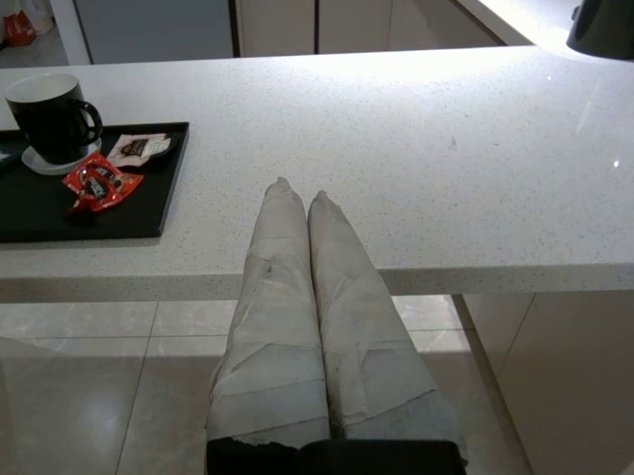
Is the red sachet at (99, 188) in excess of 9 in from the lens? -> Yes
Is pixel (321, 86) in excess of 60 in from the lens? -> No
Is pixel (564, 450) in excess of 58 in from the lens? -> No
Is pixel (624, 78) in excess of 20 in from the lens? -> Yes
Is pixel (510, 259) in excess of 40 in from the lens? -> No
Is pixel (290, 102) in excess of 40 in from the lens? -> No
